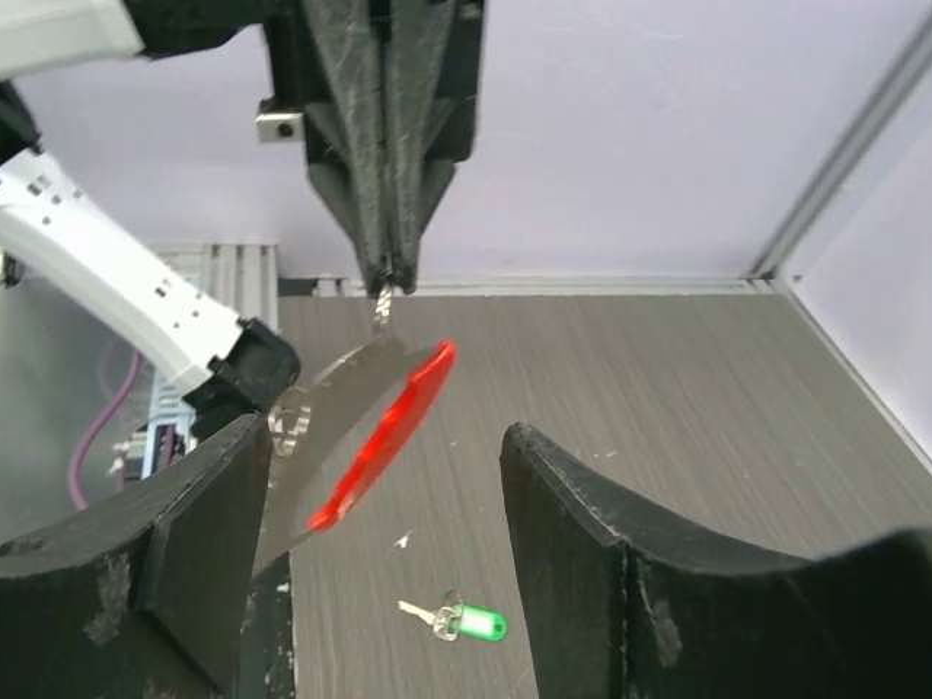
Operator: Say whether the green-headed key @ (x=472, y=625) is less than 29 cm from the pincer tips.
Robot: no
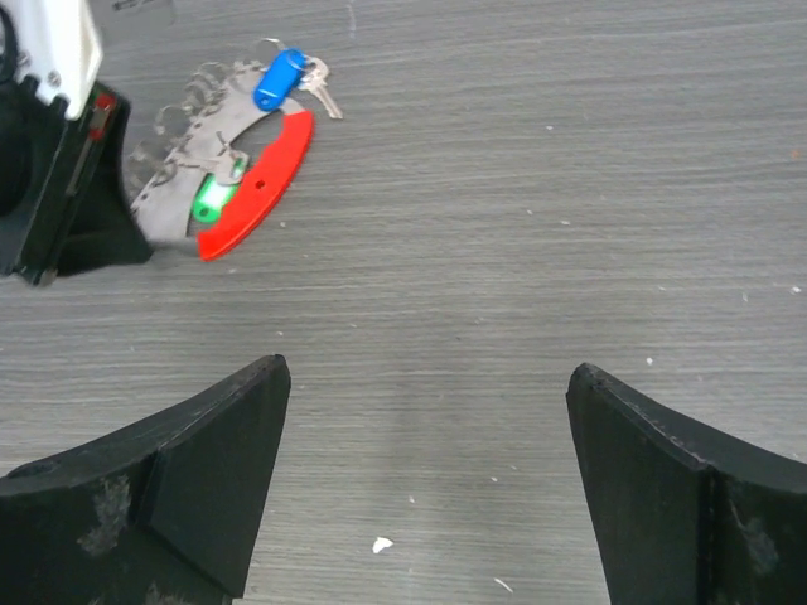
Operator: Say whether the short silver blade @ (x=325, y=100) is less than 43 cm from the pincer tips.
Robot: yes
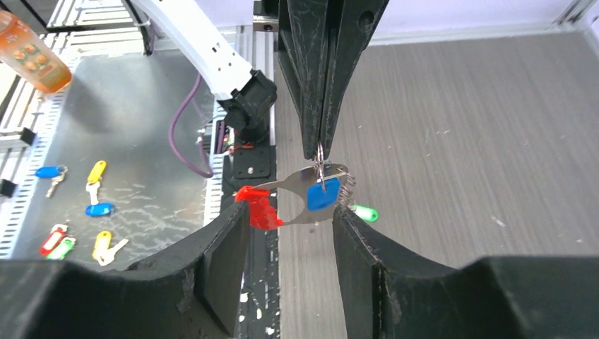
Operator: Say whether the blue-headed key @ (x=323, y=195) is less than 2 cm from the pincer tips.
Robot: no
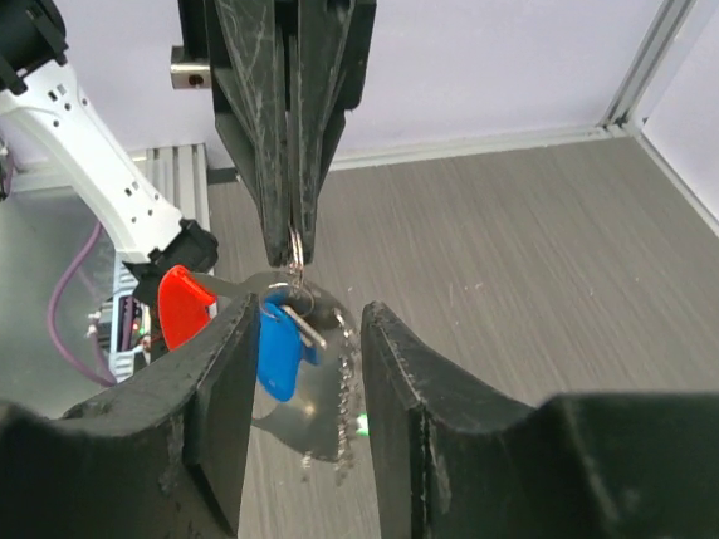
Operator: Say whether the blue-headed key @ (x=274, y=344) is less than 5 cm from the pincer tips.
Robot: yes
